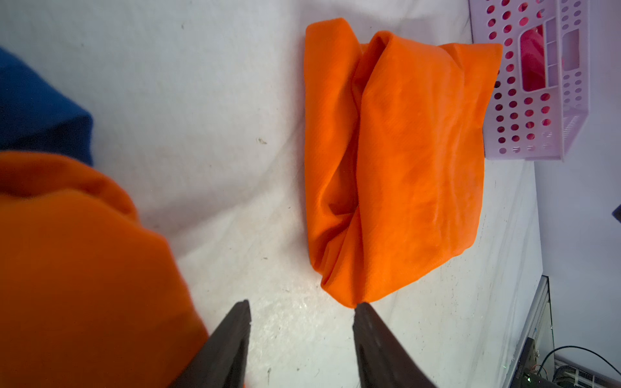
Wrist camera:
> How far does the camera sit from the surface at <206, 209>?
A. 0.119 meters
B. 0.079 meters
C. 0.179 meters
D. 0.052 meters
A
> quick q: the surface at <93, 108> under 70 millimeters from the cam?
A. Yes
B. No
B
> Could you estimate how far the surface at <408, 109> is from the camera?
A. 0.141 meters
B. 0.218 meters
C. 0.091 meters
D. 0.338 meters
A
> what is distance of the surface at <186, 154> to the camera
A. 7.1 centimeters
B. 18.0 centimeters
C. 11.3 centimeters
C
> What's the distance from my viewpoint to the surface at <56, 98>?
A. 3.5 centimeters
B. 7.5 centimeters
B
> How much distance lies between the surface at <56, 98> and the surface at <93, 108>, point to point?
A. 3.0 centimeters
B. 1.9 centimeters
B
